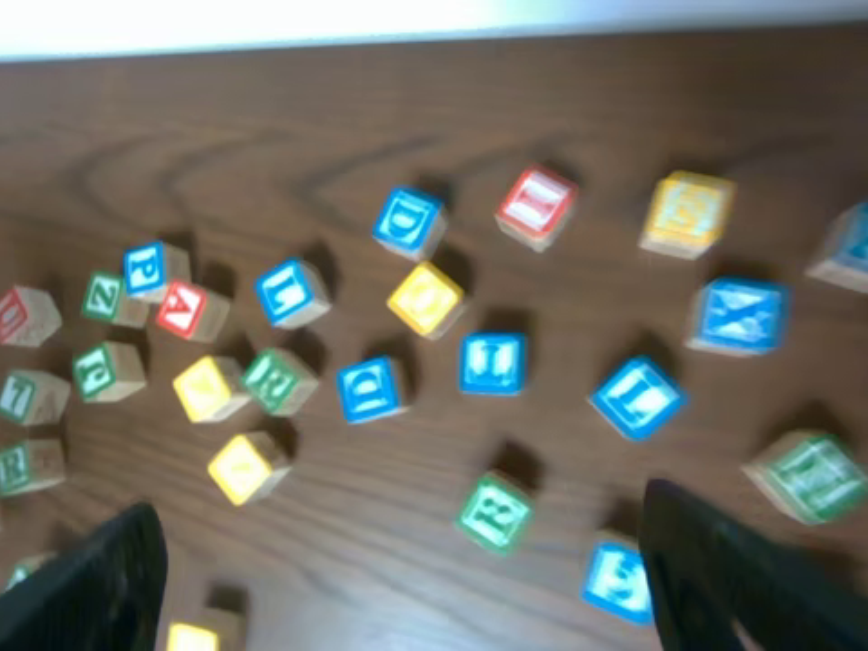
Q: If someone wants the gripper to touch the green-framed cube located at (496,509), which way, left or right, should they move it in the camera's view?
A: Right.
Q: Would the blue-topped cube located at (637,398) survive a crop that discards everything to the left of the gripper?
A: Yes.
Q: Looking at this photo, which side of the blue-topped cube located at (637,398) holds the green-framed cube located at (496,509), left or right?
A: Left.
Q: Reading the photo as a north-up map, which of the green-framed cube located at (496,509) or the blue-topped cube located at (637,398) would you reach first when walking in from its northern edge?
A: The blue-topped cube.
